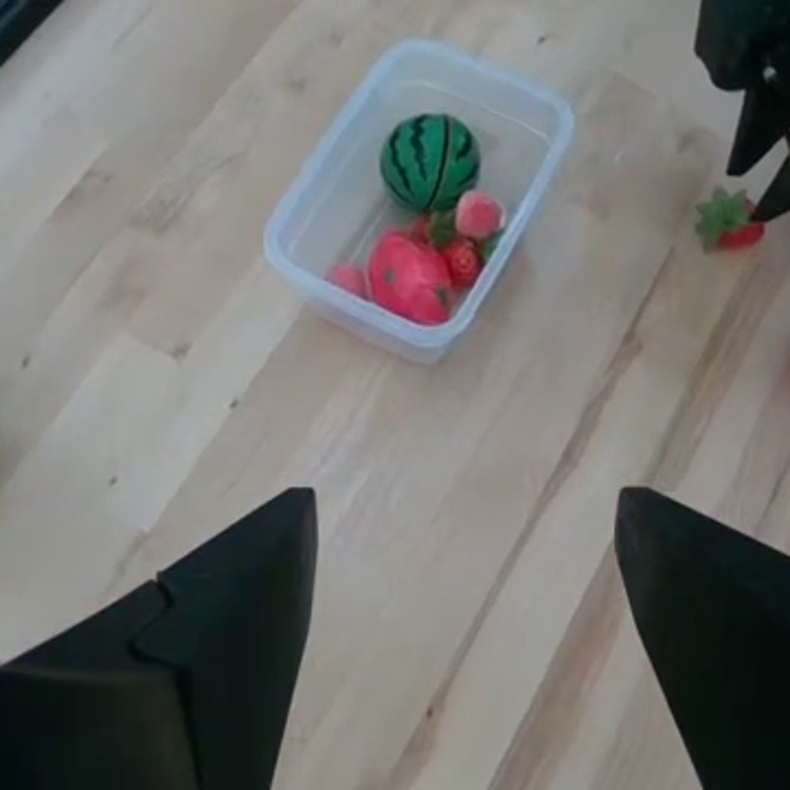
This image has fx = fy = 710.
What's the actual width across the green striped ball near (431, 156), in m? 0.060 metres
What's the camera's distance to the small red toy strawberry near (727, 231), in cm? 45.2 centimetres
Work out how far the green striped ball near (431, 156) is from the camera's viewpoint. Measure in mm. 422 millimetres
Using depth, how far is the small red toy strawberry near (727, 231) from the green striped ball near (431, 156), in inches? 7.7 inches
